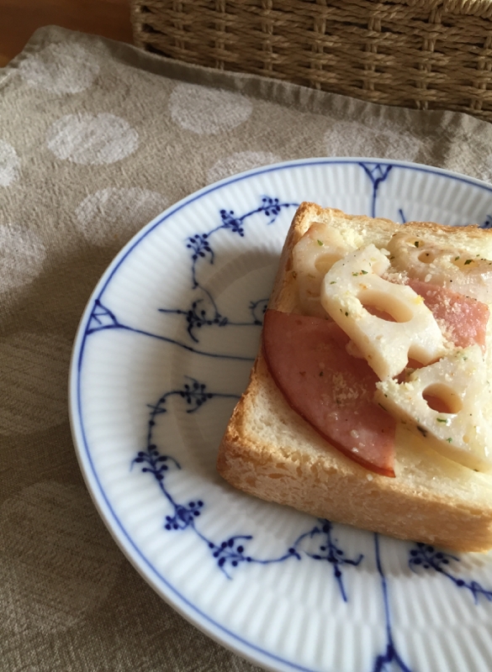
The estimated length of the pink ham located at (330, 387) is 3 inches.
